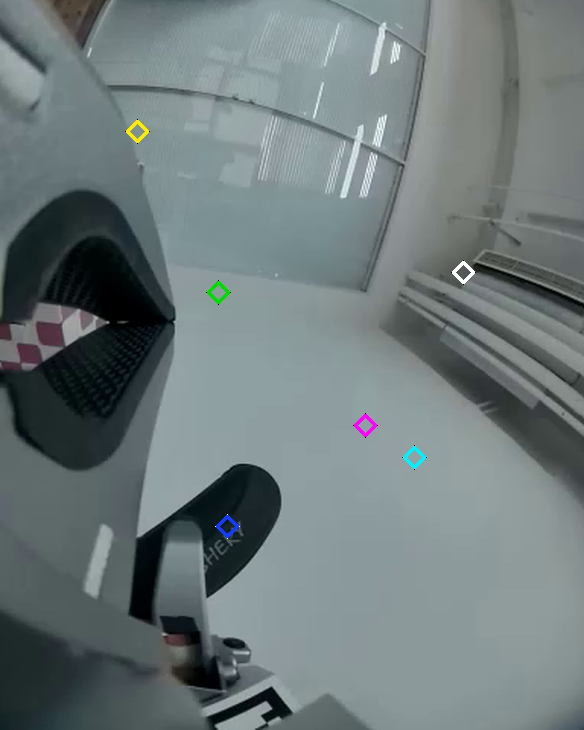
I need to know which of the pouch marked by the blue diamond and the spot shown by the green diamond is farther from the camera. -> spot shown by the green diamond
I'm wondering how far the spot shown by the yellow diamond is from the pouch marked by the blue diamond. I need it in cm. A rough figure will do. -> 173
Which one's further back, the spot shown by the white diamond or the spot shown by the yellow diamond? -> spot shown by the white diamond
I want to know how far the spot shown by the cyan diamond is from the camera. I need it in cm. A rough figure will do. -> 85
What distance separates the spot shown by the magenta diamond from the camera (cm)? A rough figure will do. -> 96
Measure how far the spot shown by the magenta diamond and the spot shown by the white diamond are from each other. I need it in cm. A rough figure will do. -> 217
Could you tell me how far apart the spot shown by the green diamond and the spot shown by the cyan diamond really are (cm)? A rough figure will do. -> 142
